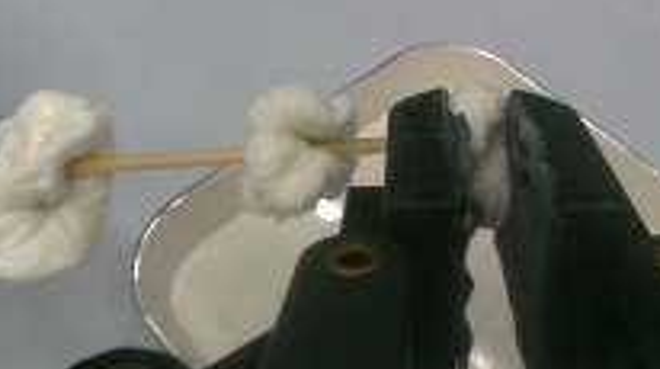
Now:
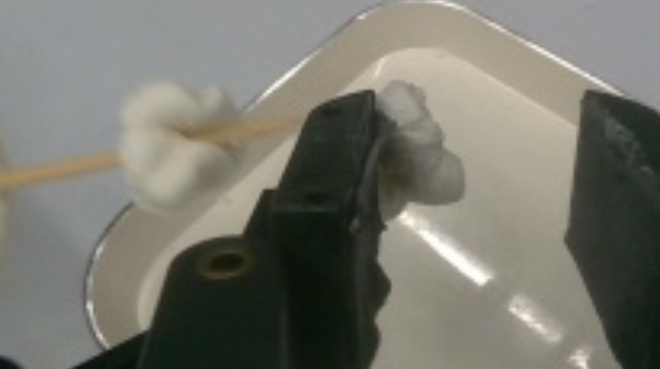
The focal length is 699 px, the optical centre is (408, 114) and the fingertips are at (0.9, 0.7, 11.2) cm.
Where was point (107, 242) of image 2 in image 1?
[150, 235]
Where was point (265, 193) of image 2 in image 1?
[362, 191]
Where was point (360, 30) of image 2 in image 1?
[403, 66]
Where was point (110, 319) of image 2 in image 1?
[154, 310]
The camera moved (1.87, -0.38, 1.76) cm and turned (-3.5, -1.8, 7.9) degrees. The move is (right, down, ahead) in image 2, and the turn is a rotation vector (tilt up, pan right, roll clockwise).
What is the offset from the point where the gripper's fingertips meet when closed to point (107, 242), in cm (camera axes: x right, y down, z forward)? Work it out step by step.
Same point in image 1: (150, 235)
Lens distortion: small
Without the rotation = (150, 235) rotated by (3.5, 1.8, -7.9) degrees = (193, 223)
Shift in x = 193 - 107 = 86 px
Pixels from centre = 193 - 408 = -215 px
Depth = (focal length × move right - pixels from centre × move ahead) / shift = (699 × 1.87 - (-215) × 1.76) / 86 = (1307.13 - (-378.4)) / 86 = 1685.53 / 86 = 19.6 cm
Right of the camera = (x - centre x) × depth / focal length = (107 - 408) × 19.6 / 699 = -8.4 cm
Down from the camera = (y - centre y) × depth / focal length = (242 - 114) × 19.6 / 699 = 3.6 cm
Offset = (right, down, depth) - fingertips = (-8.4, 3.6, 19.6) - (0.9, 0.7, 11.2) = (-9.3, 2.9, 8.4) cm
If I closed now, would that point be between the fingertips? no
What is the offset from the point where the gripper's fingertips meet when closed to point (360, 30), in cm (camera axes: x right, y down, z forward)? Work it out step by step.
Same point in image 1: (403, 66)
Lens distortion: small
Without the rotation = (403, 66) rotated by (3.5, 1.8, -7.9) degrees = (415, 23)
Shift in x = 415 - 360 = 55 px
Pixels from centre = 415 - 408 = 7 px
Depth = (focal length × move right - pixels from centre × move ahead) / shift = (699 × 1.87 - 7 × 1.76) / 55 = (1307.13 - 12.32) / 55 = 1294.81 / 55 = 23.5 cm
Right of the camera = (x - centre x) × depth / focal length = (360 - 408) × 23.5 / 699 = -1.6 cm
Down from the camera = (y - centre y) × depth / focal length = (30 - 114) × 23.5 / 699 = -2.8 cm
Offset = (right, down, depth) - fingertips = (-1.6, -2.8, 23.5) - (0.9, 0.7, 11.2) = (-2.5, -3.5, 12.3) cm
If I closed now, would that point be between the fingertips? no
